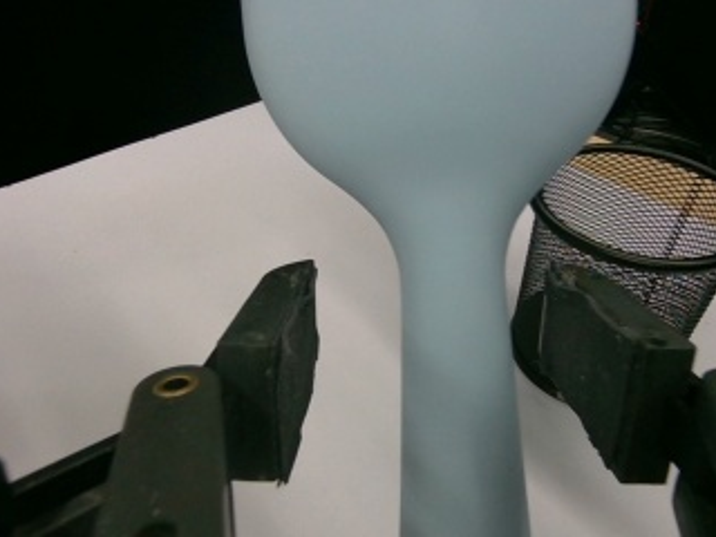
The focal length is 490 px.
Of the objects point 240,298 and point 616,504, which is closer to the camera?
point 616,504

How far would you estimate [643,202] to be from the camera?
0.763 feet

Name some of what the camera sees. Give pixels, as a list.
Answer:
- black wire-mesh cup (643, 240)

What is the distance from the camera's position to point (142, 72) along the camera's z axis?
776 mm

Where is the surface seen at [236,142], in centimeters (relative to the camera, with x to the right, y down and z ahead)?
(-11.3, -11.9, 46.3)

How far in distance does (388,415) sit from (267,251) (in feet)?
0.50

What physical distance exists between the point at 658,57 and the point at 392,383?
1.76m

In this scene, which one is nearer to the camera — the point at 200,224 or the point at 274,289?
the point at 274,289

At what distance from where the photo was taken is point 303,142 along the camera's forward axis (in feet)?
0.22

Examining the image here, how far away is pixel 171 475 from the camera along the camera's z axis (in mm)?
52

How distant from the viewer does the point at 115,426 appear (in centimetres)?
24.9

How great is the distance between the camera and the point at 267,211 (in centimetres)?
37.6

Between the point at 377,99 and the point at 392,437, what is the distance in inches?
7.81

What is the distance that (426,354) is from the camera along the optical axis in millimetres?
75

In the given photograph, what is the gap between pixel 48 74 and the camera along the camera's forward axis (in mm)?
718

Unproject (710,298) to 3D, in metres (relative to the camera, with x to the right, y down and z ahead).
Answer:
(0.144, 0.012, 0.189)

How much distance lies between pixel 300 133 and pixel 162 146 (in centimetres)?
44.7
